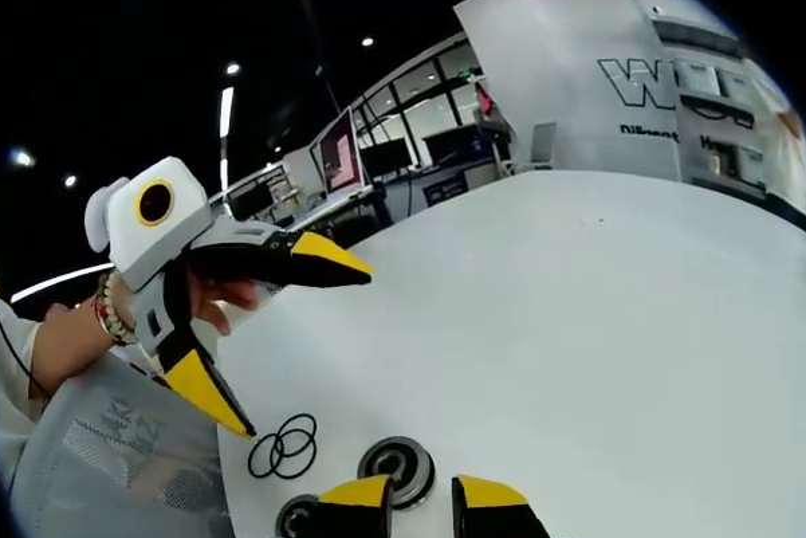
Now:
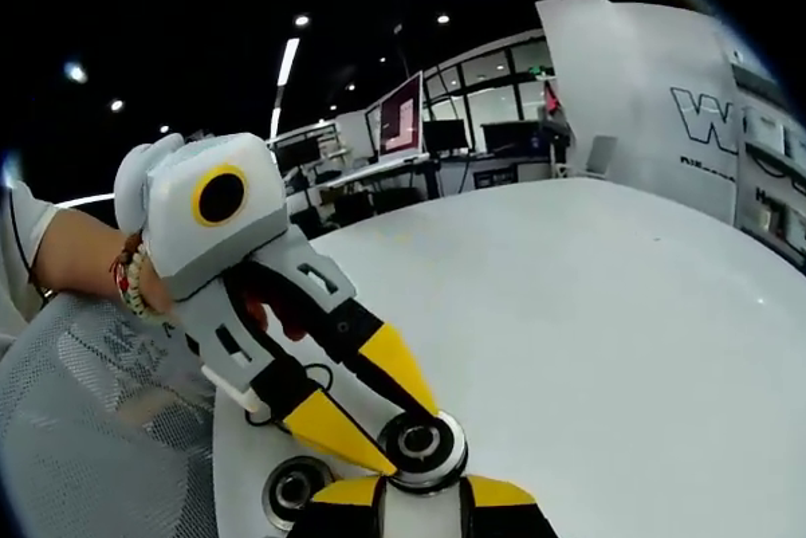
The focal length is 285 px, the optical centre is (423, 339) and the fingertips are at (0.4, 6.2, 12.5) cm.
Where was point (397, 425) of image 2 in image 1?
[372, 455]
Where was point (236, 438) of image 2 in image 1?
[245, 489]
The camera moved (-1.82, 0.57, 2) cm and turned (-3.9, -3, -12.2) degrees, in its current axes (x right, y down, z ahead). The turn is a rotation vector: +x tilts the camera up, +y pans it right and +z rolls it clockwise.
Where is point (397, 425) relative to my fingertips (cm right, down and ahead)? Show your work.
Same point in image 1: (372, 455)
Lens distortion: too large to triangulate
Depth ≈ 13.1 cm
Right of the camera = (x − centre x) × depth ÷ focal length = (397 − 423) × 13.1 ÷ 285 = -1.2 cm
Down from the camera = (y − centre y) × depth ÷ focal length = (425 − 339) × 13.1 ÷ 285 = 4.0 cm
Offset = (right, down, depth) − fingertips = (-1.2, 4.0, 13.1) − (0.4, 6.2, 12.5) = (-1.6, -2.2, 0.6) cm
Between the fingers? no
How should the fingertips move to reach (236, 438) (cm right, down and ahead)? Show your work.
Same point in image 1: (245, 489)
Lens distortion: too large to triangulate
Depth ≈ 16.1 cm
Right of the camera ≈ -13.2 cm
Down from the camera ≈ 7.0 cm
Offset = (right, down, depth) − fingertips = (-13.2, 7.0, 16.1) − (0.4, 6.2, 12.5) = (-13.6, 0.8, 3.6) cm
Between the fingers? no
